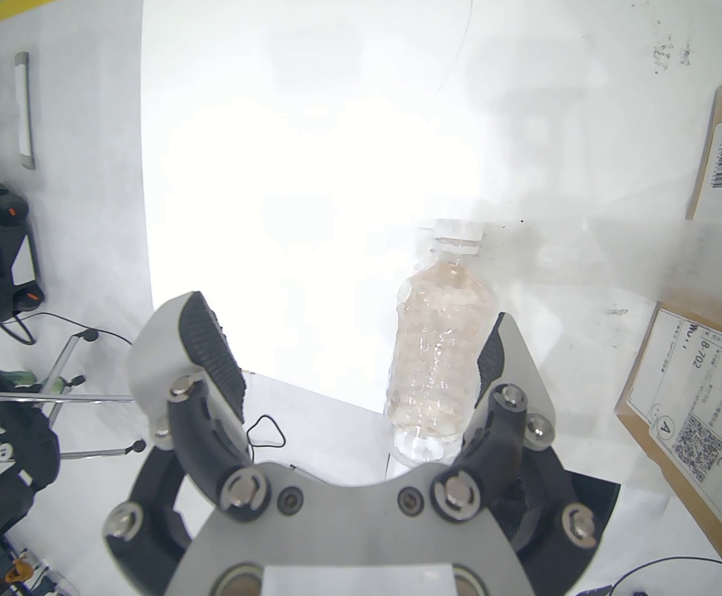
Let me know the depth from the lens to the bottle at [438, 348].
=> approx. 19.1 centimeters
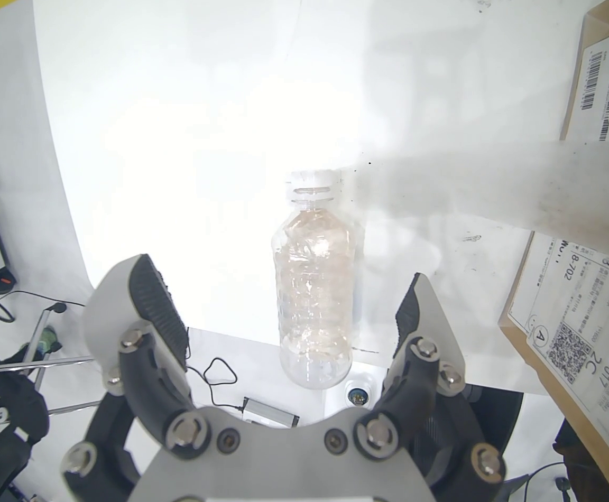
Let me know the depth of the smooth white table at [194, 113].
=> approx. 21.7 centimeters
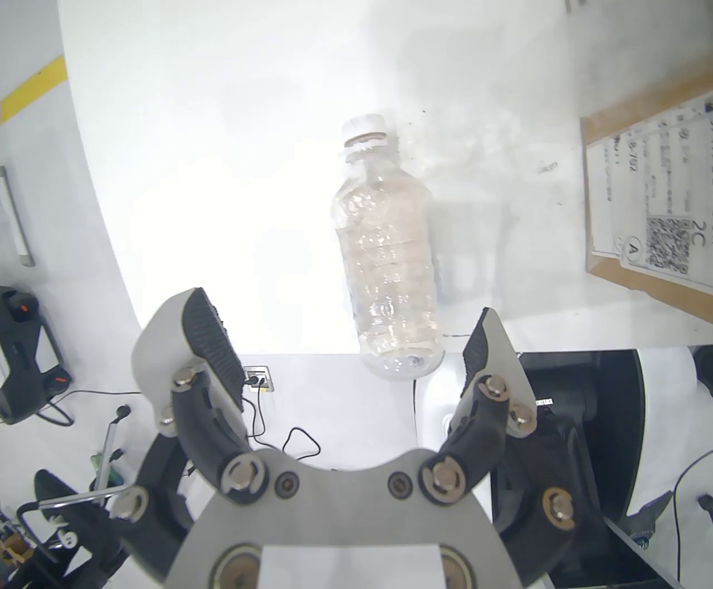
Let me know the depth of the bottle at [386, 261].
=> approx. 18.2 centimeters
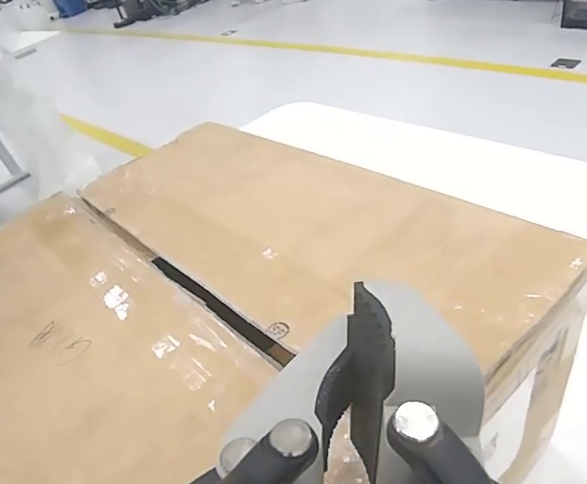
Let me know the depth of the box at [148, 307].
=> approx. 21.3 centimeters
